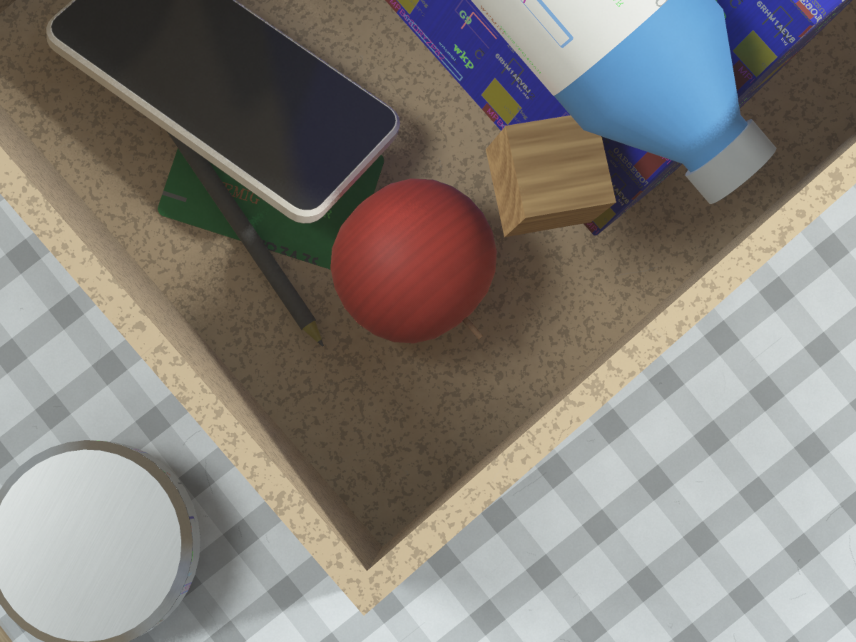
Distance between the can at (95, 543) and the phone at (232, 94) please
Somewhere around 19.1 cm.
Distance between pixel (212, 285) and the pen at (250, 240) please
Somewhere around 2.6 cm.
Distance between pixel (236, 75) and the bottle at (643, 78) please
Somewhere around 21.8 cm.
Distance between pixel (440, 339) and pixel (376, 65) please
Somewhere around 12.2 cm.
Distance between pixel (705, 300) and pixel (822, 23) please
Somewhere around 14.5 cm.
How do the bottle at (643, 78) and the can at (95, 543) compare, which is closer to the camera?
The bottle is in front.
